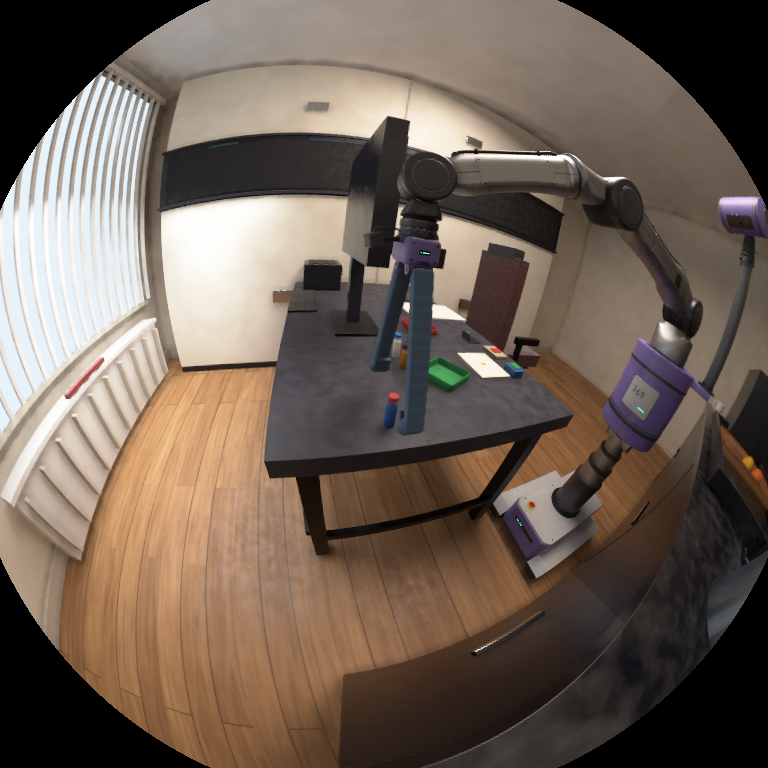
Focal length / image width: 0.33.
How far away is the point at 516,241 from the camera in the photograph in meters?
2.019

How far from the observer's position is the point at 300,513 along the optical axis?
1.076m

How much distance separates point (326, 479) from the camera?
4.180ft

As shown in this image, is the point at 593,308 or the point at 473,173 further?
the point at 593,308

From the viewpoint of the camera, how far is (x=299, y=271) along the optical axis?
1.746m

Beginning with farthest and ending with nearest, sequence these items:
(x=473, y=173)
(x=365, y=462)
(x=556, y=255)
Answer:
(x=556, y=255), (x=365, y=462), (x=473, y=173)

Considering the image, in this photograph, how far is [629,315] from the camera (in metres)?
2.125

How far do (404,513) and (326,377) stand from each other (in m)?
0.843

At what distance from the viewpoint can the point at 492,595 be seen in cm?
78.7

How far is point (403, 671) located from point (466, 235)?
2.709 m

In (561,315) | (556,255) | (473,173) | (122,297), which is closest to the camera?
(473,173)

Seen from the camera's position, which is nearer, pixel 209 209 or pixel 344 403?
pixel 344 403

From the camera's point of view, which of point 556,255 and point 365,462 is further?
point 556,255

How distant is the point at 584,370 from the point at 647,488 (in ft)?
7.083

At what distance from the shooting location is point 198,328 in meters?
1.713

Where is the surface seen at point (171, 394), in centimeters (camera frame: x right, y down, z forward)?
(-176.3, 8.7, 159.0)

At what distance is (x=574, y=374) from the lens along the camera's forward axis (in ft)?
9.761

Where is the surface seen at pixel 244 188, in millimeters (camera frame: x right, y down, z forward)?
(-991, -1389, 1232)

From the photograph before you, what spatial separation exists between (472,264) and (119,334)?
3.111 meters

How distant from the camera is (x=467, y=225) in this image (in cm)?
184.3

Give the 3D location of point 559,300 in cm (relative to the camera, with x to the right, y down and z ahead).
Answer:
(262.2, -124.8, 302.5)

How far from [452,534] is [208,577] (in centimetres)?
116.6

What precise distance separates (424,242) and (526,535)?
4.014 ft
